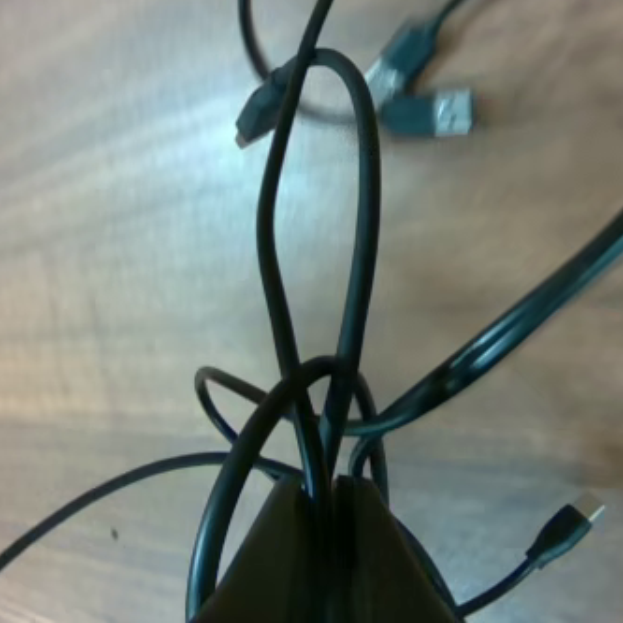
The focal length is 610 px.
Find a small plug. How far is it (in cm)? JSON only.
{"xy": [573, 519], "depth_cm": 19.9}
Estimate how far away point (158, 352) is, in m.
0.304
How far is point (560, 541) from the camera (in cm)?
20.0
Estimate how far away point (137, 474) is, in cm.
32.3
